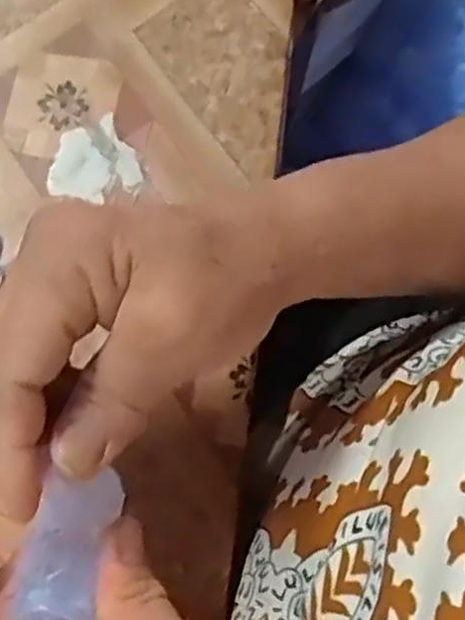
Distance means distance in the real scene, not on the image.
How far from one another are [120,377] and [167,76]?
8.95 inches

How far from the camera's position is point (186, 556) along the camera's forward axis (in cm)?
31.8

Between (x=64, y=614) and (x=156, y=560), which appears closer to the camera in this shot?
(x=64, y=614)

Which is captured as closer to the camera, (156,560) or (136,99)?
(156,560)

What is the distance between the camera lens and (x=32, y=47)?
406 millimetres

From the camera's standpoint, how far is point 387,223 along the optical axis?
0.280m

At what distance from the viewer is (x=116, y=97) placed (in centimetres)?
39.7

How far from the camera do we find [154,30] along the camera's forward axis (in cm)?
41.3

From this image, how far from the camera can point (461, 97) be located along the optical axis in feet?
2.817

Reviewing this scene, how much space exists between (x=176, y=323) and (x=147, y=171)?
18.4 centimetres

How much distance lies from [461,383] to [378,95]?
0.689 meters

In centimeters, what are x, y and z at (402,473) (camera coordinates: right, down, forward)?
(5.1, 5.0, 23.1)

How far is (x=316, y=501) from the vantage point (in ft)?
0.959

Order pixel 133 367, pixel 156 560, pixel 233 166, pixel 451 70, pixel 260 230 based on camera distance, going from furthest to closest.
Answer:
1. pixel 451 70
2. pixel 233 166
3. pixel 156 560
4. pixel 260 230
5. pixel 133 367

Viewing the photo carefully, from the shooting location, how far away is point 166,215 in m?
0.234

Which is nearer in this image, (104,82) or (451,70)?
(104,82)

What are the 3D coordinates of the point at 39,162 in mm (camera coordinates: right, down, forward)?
(-100, -76, 384)

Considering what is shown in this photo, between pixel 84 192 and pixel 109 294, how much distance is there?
0.170m

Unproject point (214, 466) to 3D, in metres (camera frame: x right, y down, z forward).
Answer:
(-0.009, 0.071, 0.336)

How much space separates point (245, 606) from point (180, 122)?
23.9 centimetres

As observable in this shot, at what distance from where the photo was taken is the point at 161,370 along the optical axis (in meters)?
0.226

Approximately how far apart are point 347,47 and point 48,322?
2.553 feet

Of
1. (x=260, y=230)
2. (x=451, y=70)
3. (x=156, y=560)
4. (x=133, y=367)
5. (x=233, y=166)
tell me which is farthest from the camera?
(x=451, y=70)
